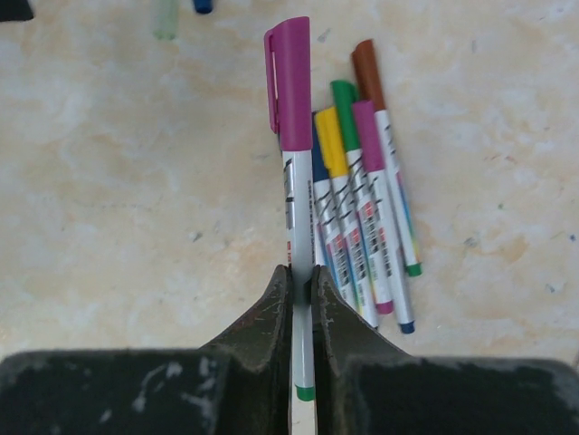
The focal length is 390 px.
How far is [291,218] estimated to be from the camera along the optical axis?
13.7cm

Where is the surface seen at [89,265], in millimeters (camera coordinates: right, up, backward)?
(-125, -30, -253)

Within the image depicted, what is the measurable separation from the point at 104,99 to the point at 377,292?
204 mm

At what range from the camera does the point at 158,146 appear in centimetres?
24.6

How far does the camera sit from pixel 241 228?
0.244m

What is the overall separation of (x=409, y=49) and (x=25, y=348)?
305mm

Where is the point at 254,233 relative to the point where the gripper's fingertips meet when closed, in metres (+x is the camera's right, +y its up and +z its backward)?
(-0.028, 0.012, -0.095)

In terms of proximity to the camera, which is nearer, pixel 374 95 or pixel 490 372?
pixel 490 372

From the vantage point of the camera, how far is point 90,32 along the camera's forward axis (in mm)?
246

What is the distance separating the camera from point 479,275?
9.21 inches

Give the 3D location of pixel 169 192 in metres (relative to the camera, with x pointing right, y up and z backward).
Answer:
(-0.073, 0.015, -0.247)

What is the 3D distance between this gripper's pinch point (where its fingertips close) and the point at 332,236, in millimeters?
85

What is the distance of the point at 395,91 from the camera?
0.233m

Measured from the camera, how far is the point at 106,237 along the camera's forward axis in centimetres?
25.1

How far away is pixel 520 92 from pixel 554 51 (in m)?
0.032

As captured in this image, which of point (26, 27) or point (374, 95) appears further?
point (26, 27)

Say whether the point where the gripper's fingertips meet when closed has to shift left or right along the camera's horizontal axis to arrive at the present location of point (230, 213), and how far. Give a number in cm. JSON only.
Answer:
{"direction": "left", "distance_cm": 4.3}

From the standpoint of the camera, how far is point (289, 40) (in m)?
0.121

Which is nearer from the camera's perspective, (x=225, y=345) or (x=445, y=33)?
(x=225, y=345)

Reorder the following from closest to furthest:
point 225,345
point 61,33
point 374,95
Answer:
point 225,345 < point 374,95 < point 61,33

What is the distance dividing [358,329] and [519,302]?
19.6 cm

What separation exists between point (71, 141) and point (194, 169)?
0.079 meters

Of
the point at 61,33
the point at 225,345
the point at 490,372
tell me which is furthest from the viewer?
the point at 61,33

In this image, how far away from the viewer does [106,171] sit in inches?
9.82

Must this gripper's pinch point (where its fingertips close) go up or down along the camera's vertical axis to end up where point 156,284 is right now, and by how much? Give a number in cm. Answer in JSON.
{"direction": "down", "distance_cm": 2.0}

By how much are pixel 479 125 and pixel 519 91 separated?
0.032 metres

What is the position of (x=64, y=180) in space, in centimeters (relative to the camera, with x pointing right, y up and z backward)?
(-13.9, 2.3, -25.2)
